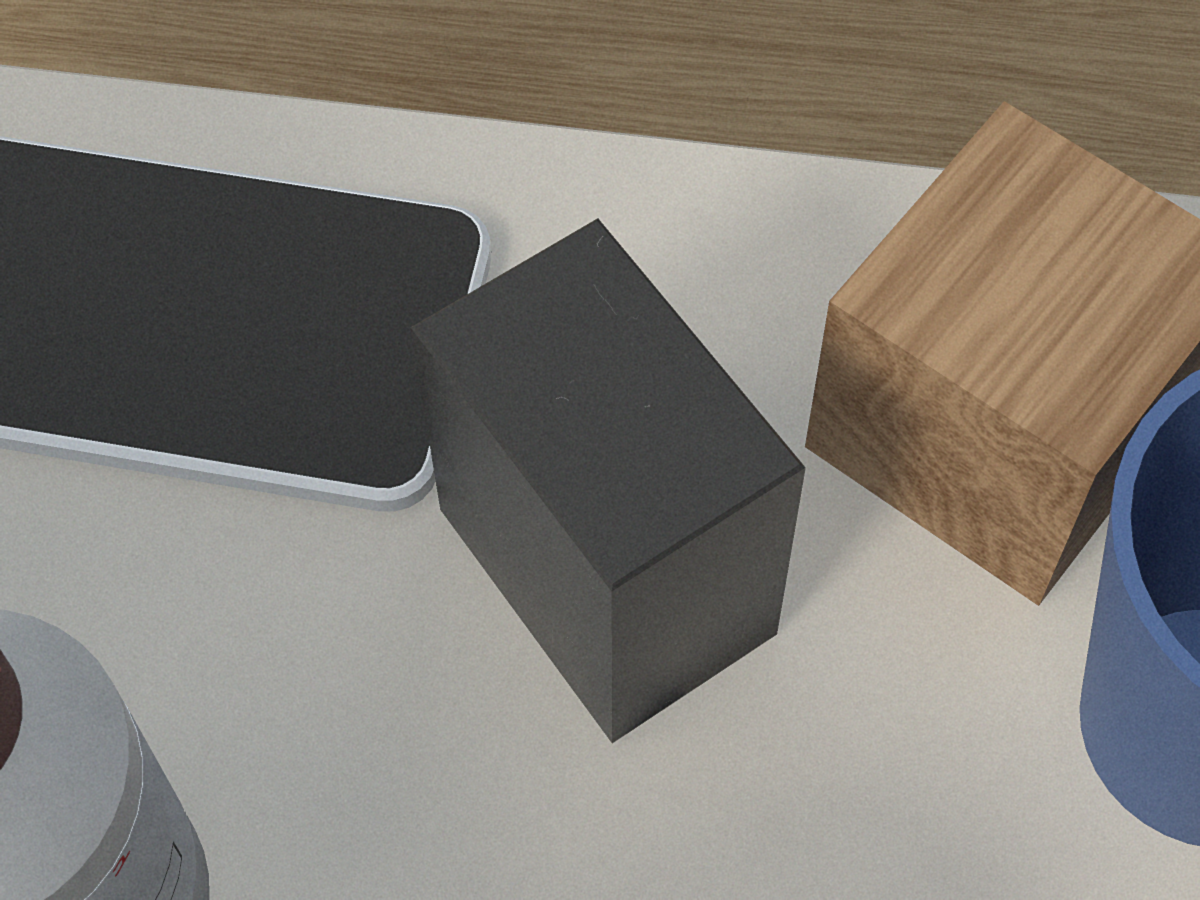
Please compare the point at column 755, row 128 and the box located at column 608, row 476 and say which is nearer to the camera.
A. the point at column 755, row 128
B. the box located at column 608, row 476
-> B
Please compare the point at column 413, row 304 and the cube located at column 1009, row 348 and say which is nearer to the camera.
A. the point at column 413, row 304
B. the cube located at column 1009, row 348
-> B
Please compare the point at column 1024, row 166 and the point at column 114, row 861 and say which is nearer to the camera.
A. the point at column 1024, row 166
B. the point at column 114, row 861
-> B
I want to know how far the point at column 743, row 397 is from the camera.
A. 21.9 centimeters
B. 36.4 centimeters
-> B
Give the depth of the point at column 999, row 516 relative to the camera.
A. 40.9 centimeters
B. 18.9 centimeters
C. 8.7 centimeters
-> A
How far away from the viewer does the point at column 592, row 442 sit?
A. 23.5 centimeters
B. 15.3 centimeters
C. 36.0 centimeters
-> C
